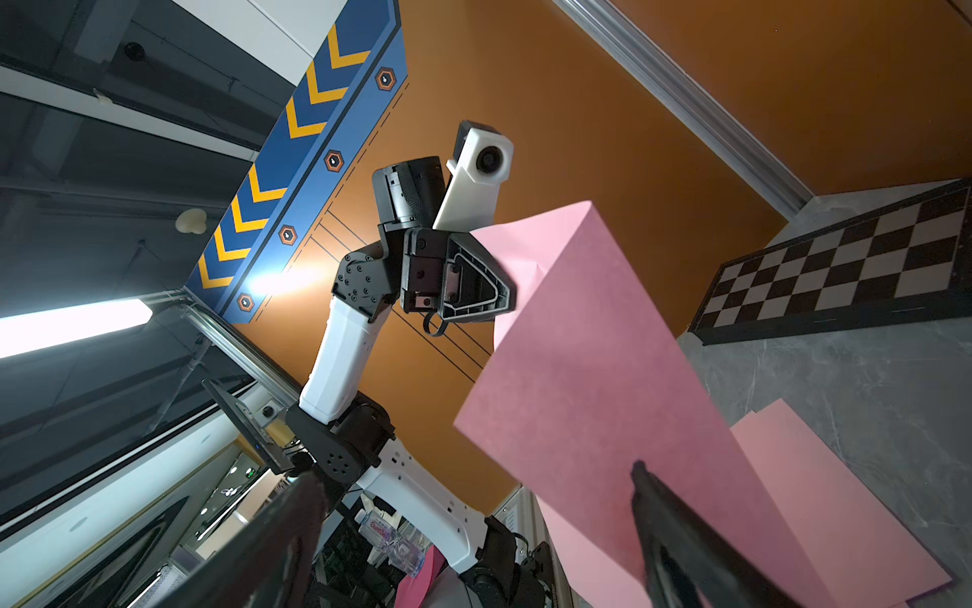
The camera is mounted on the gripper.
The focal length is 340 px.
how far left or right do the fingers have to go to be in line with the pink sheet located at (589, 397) 3.0 centimetres right
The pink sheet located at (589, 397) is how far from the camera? 9.4 centimetres
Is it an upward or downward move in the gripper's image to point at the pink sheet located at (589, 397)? up
